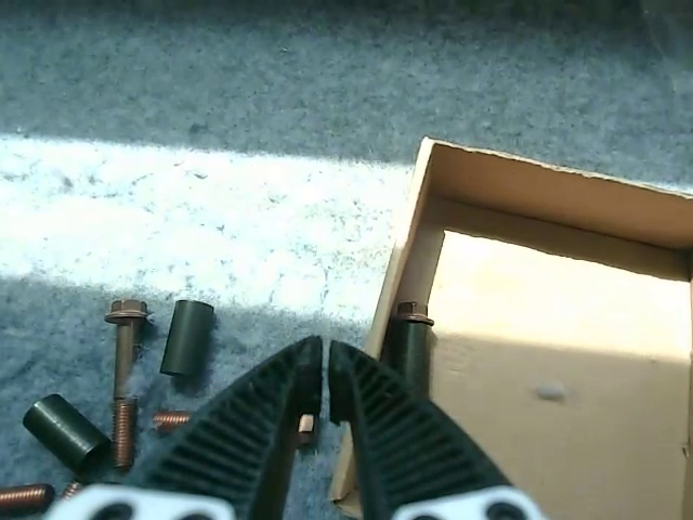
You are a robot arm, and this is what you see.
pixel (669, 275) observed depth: 0.24m
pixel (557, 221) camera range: 0.25m
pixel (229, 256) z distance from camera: 0.25m
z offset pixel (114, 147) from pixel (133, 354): 0.05m
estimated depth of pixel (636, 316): 0.24m
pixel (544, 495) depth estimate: 0.21m
